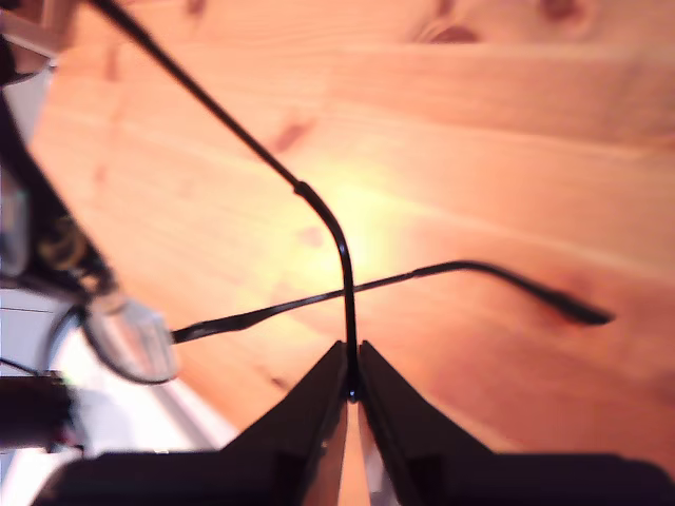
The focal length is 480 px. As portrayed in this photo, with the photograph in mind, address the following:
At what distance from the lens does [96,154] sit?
22.33 inches

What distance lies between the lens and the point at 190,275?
40.0cm

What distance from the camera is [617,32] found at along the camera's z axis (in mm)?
225

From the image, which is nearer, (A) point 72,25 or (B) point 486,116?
(B) point 486,116

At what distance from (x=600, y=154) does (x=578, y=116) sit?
23mm

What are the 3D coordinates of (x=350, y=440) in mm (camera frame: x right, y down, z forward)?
(3, 105, 272)

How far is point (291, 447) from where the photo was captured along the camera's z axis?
0.258 feet

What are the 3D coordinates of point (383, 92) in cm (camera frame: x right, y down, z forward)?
(2.5, -10.6, 30.8)

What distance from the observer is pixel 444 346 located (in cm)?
24.8

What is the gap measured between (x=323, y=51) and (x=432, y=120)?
0.400 ft

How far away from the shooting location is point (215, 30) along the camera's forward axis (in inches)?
17.84

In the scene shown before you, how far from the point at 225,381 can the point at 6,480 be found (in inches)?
13.11

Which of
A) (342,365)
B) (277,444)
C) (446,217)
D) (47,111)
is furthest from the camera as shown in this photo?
(47,111)

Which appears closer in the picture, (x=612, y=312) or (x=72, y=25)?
(x=612, y=312)

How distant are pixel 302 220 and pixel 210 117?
168 mm

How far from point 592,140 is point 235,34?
331 mm

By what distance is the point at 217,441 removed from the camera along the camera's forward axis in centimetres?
34.0

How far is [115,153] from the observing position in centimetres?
53.7

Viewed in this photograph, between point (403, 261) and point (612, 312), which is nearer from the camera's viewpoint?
point (612, 312)

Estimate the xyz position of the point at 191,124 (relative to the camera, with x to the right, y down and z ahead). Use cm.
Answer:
(-14.3, -12.2, 44.8)

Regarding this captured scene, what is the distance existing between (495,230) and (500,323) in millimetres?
47

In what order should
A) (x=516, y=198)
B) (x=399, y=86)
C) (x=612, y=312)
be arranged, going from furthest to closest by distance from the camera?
(x=399, y=86) → (x=516, y=198) → (x=612, y=312)

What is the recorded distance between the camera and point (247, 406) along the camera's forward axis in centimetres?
32.9
